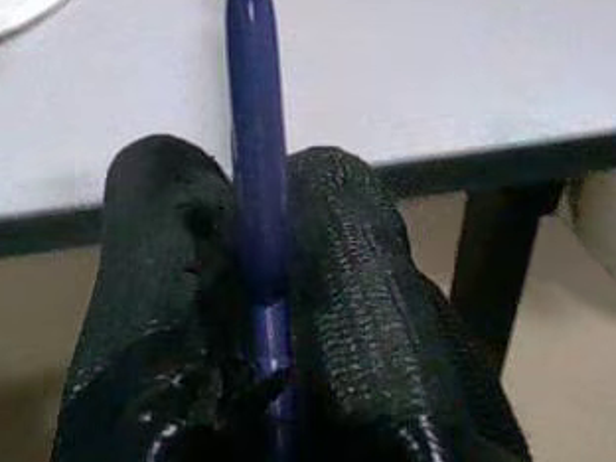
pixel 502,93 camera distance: 28.2 centimetres
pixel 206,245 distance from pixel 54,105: 21.3 centimetres
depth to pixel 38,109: 26.3 centimetres
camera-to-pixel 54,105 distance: 26.5 centimetres
